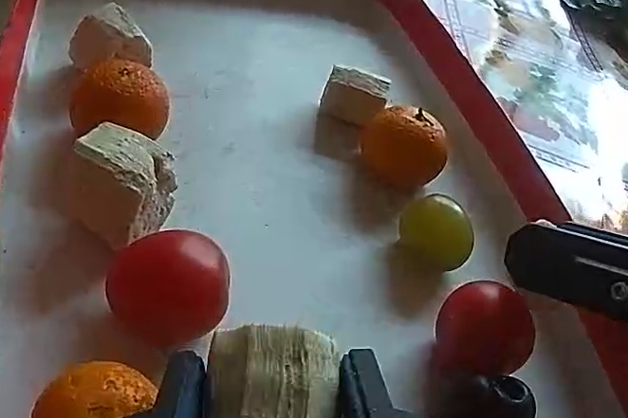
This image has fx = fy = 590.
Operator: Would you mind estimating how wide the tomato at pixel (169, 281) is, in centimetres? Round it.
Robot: 3 centimetres
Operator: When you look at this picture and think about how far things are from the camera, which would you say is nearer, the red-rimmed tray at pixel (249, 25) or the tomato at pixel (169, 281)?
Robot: The tomato, I think.
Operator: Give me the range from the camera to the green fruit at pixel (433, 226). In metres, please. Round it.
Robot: The camera is 0.20 metres from the green fruit at pixel (433, 226).
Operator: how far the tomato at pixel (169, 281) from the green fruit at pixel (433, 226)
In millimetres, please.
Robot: That's roughly 96 millimetres.
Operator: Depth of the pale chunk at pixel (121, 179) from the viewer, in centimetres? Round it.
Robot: 17 centimetres or so.
